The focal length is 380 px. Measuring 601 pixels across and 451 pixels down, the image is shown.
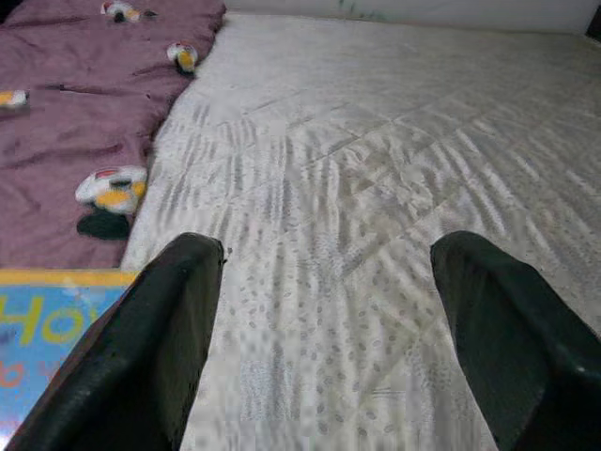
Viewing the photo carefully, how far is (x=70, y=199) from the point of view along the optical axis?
46.0 cm

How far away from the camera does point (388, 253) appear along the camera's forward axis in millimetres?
457

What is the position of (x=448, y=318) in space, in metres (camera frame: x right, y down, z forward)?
(0.038, 0.025, 0.098)

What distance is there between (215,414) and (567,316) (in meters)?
0.304

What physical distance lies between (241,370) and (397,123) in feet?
1.775

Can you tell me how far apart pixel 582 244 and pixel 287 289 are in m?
0.387

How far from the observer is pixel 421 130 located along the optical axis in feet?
2.293

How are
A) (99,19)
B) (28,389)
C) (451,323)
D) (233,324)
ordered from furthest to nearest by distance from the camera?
(99,19), (233,324), (28,389), (451,323)

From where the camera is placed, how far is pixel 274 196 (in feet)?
1.723

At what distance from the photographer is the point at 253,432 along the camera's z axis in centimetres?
30.0

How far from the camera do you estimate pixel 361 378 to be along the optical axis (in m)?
0.339

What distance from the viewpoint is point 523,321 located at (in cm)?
6.5

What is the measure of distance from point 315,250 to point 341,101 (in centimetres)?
42.1

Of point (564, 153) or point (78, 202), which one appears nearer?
point (78, 202)

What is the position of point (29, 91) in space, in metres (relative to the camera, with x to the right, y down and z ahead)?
(-0.458, -0.220, 0.647)

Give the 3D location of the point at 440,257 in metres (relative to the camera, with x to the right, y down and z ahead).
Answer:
(0.036, 0.009, 0.099)

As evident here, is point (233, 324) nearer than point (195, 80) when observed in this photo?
Yes

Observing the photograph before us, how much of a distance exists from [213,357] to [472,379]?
0.984 ft

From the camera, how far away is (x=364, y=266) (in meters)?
0.439

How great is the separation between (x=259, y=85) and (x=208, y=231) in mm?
452

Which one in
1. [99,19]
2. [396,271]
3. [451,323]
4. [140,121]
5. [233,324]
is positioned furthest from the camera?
[99,19]

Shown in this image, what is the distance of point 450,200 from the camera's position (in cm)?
54.3
